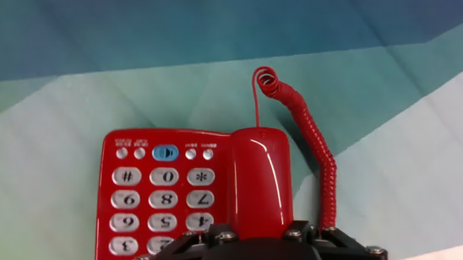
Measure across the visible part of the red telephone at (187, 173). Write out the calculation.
Real size ≈ 19.6 cm
Endpoints: (99, 195), (324, 140)
Size in pixels = √((324 - 99)² + (195 - 140)²) = 232 px
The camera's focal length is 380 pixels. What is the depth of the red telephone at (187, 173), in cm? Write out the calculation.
Depth = focal length × real size / size in pixels = 380 × 19.6 / 232 = 32.1 cm
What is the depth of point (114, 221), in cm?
30.7
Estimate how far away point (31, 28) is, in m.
0.33
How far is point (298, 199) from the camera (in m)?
0.36
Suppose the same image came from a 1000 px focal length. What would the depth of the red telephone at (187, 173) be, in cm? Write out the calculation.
Depth = focal length × real size / size in pixels = 1000 × 19.6 / 232 = 84.5 cm
